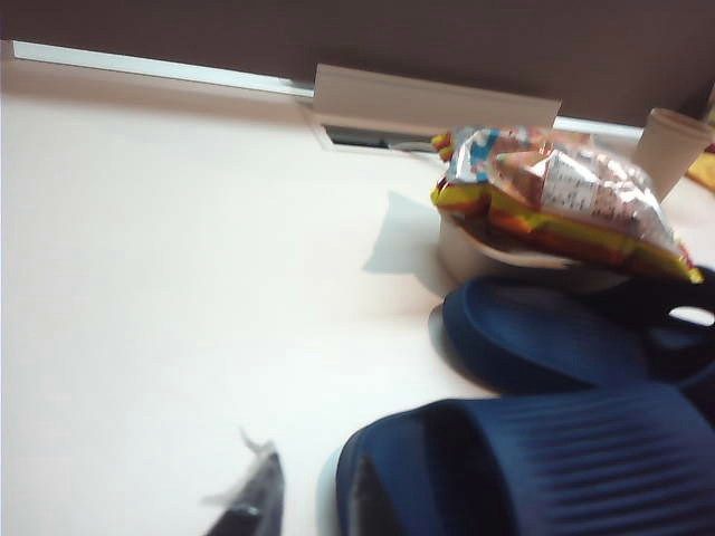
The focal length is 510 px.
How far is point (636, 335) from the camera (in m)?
0.342
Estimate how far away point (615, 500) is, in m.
0.180
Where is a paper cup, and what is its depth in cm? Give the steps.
Pixel: (674, 139)
Edges: (644, 130), (687, 166)
Apparent size = sqrt((687 - 644)^2 + (166 - 130)^2) = 56 px
Physical size: about 6.5 cm
Depth = focal length * physical size / apparent size = 510 * 6.5 / 56 = 59.2 cm
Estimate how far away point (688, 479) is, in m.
0.181
